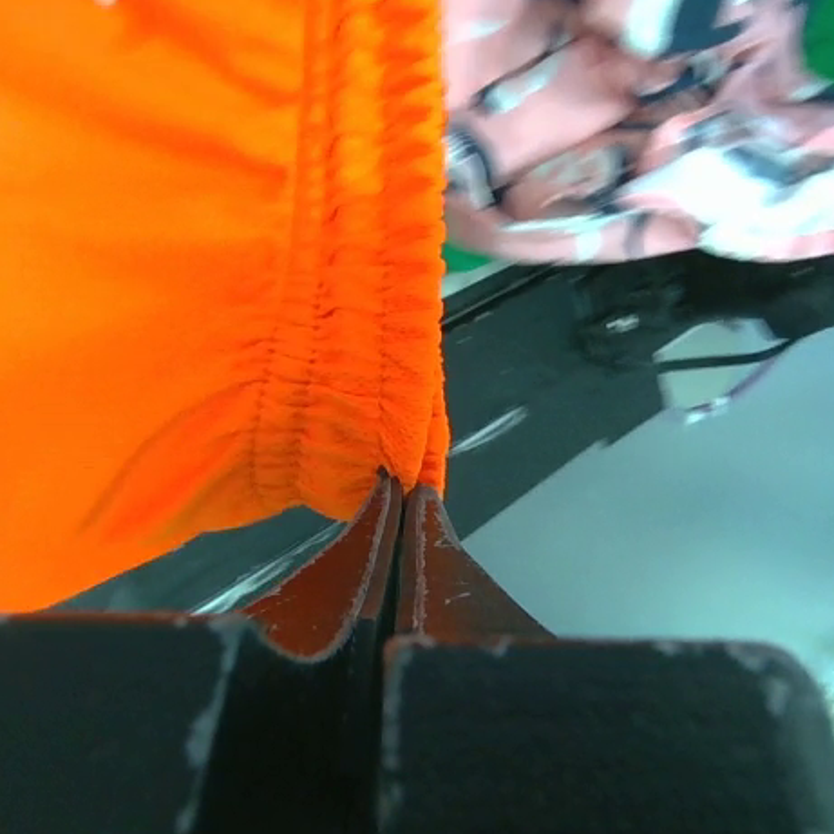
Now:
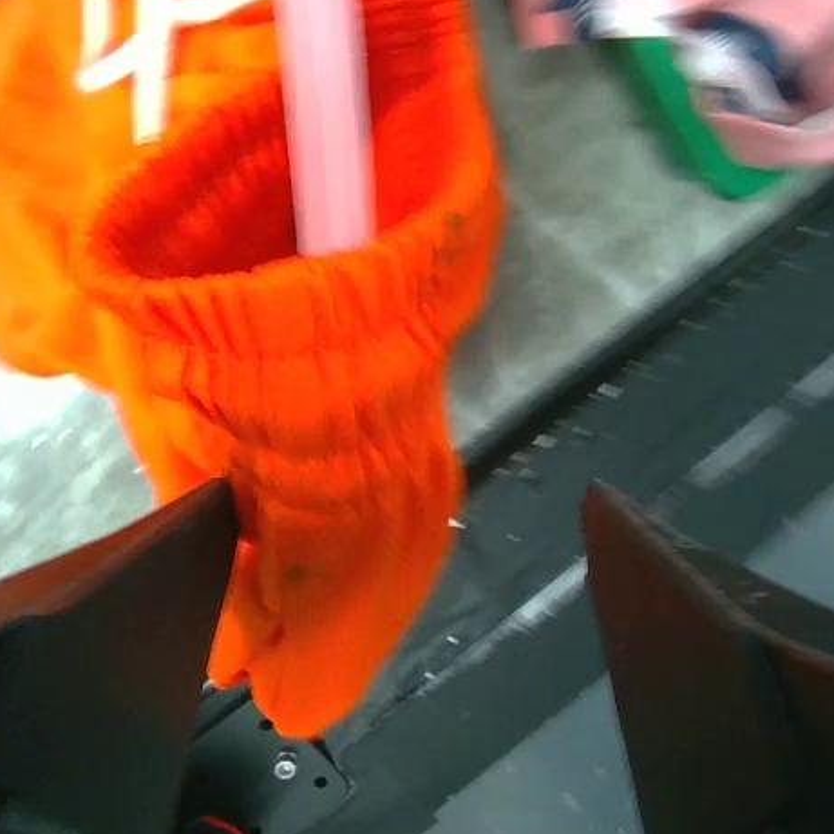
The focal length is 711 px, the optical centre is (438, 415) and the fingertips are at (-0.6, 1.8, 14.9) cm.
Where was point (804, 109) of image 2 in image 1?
[507, 216]
